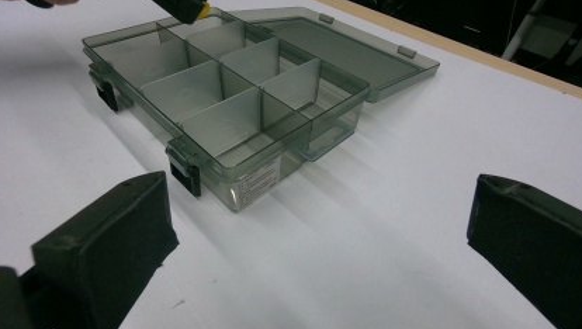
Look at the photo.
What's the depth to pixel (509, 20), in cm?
about 148.1 centimeters

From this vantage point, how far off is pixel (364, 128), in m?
about 0.252 meters

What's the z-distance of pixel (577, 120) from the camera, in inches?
about 10.8 inches

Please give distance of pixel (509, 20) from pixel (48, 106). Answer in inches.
about 74.3 inches

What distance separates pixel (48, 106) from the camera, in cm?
about 24.9 centimeters

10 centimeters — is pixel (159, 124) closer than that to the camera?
no

